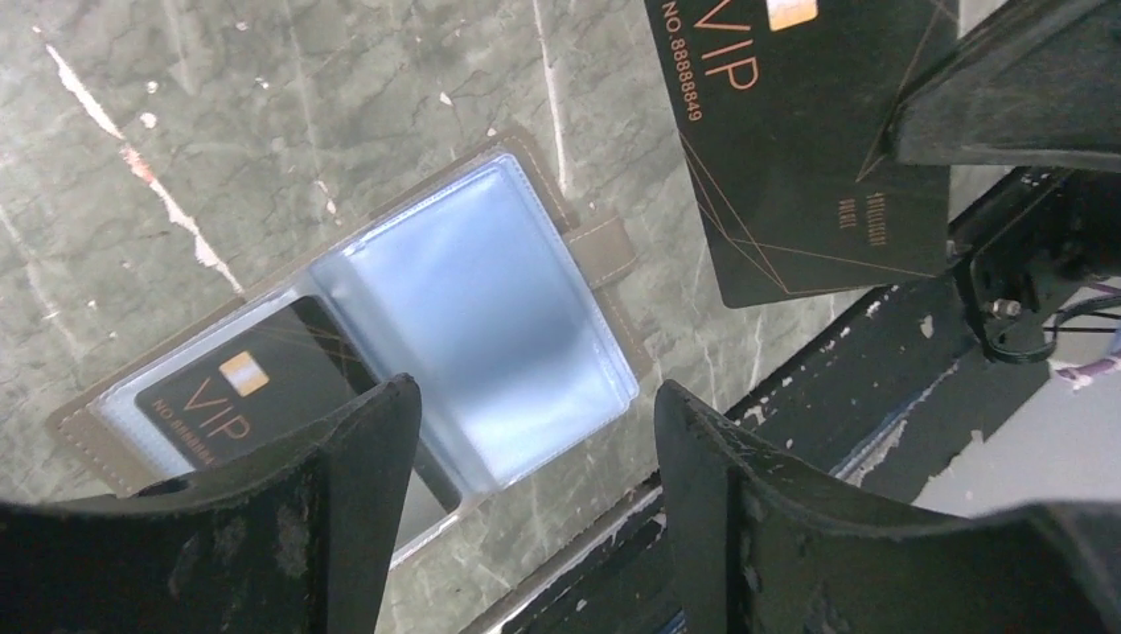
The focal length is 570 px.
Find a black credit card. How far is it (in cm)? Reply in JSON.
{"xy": [286, 373], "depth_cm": 16.4}
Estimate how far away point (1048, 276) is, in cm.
30.3
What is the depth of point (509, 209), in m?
0.174
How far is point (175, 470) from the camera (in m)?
0.158
